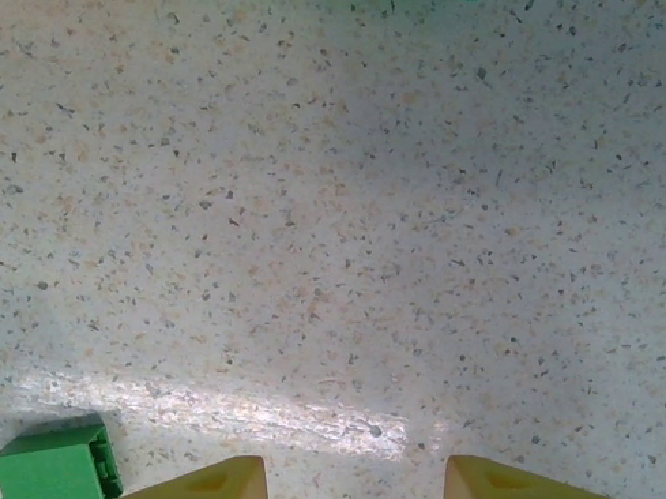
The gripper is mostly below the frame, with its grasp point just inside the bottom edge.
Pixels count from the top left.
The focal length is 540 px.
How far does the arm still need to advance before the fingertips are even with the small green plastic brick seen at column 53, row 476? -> 8.0 centimetres
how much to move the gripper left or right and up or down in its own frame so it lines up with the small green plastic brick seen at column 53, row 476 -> Left 11.4 centimetres; down 8.2 centimetres
